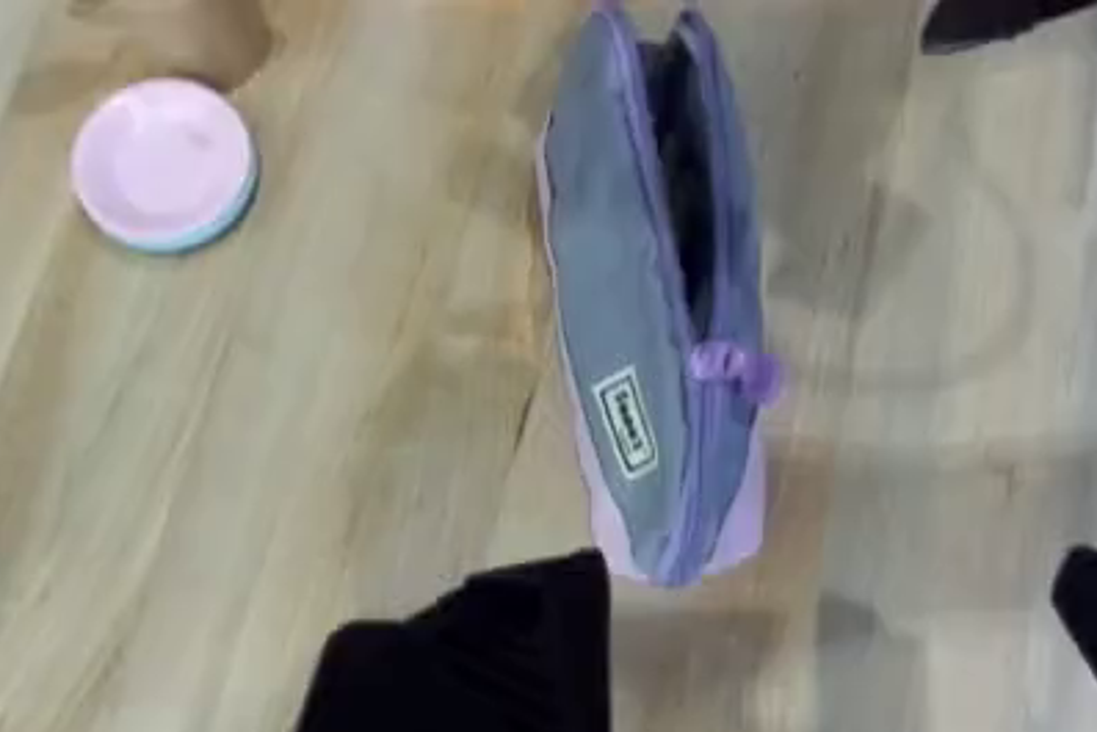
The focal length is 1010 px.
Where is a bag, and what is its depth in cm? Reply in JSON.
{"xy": [647, 183], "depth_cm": 35.6}
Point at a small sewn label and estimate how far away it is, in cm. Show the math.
Location: (617, 390)
Edge pixels: (612, 376), (644, 473)
Apparent span = √((644 - 612)² + (473 - 376)²) = 102 px
Actual span ≈ 3.9 cm
Distance = focal length · actual span / apparent span = 1010 · 3.9 / 102 = 38.6 cm
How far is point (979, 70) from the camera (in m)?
0.478
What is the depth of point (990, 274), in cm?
45.5
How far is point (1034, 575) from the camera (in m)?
0.425
